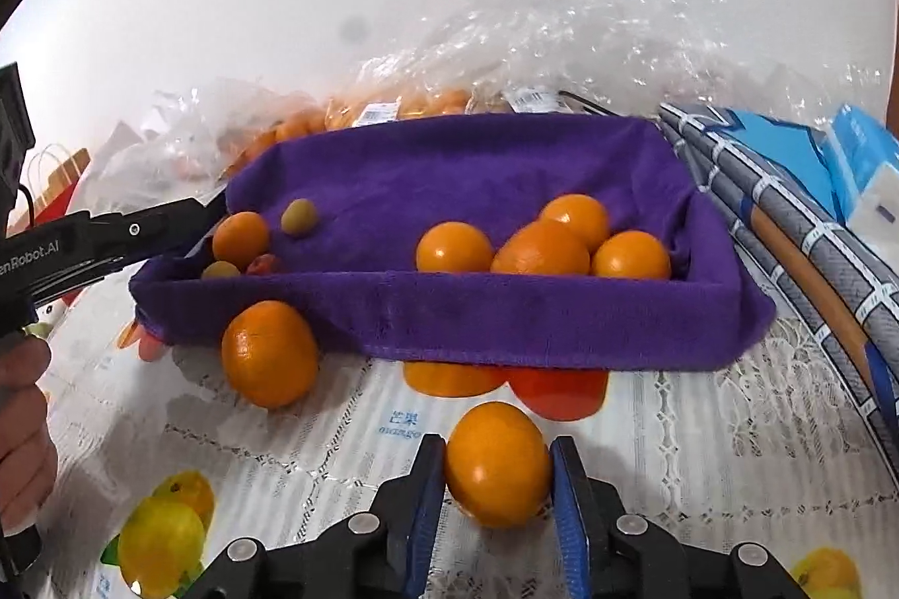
- the orange at x=499, y=473 aperture needed: 3.3 cm
